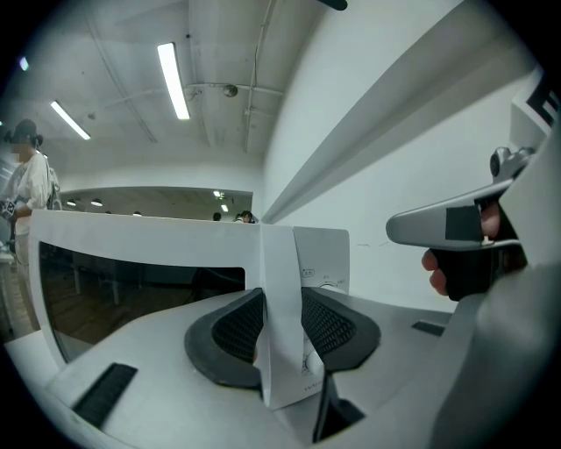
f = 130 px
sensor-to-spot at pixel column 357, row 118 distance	0.41 m
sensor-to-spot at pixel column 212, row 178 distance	2.56 m
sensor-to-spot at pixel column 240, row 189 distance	2.72 m
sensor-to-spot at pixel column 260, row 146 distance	2.65 m
